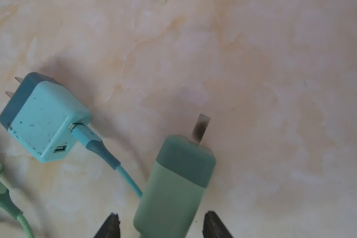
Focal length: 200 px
Report fingertip-to-plug at pixel <174, 190> range.
Options: 0.034 m | 0.017 m
Answer: 0.017 m
